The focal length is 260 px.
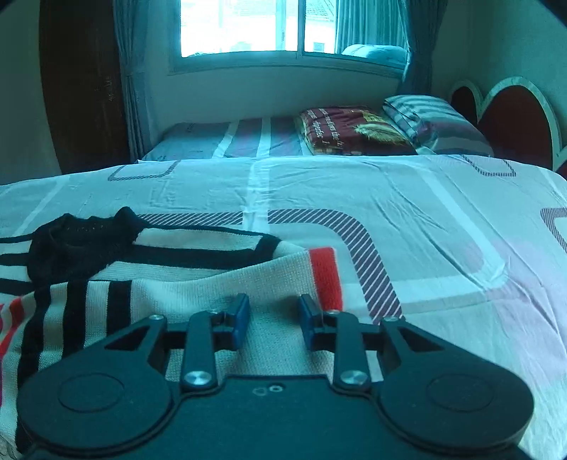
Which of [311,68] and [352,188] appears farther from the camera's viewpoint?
[311,68]

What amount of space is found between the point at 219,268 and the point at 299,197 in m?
0.12

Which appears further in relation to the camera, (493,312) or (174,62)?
(174,62)

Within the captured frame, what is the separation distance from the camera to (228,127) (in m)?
1.50

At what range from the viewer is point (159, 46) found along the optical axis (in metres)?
1.25

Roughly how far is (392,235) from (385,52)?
7.051 ft

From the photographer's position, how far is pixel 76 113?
138.0cm

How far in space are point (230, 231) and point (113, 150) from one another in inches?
76.83

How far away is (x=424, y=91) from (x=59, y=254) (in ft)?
6.84

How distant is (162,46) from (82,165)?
1.12 m

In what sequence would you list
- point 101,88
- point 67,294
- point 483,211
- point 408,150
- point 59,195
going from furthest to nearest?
point 101,88 > point 408,150 > point 59,195 > point 483,211 > point 67,294

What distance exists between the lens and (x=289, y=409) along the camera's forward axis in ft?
0.16

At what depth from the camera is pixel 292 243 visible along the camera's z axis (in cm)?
19.7

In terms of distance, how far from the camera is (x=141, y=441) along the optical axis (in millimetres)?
34

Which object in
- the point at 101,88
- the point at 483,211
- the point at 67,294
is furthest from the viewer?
the point at 101,88

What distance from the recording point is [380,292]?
17.5cm

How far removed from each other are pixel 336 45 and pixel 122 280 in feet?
8.69

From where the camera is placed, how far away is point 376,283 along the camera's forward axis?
0.596ft

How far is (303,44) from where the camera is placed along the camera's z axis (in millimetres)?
1402

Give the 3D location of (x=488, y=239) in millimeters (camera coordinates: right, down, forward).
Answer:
(220, -2, 213)

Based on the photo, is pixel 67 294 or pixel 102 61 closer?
pixel 67 294

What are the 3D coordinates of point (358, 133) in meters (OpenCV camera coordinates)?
(0.367, -0.496, 1.103)

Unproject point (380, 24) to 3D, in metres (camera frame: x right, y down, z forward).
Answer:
(1.019, -2.177, 1.828)
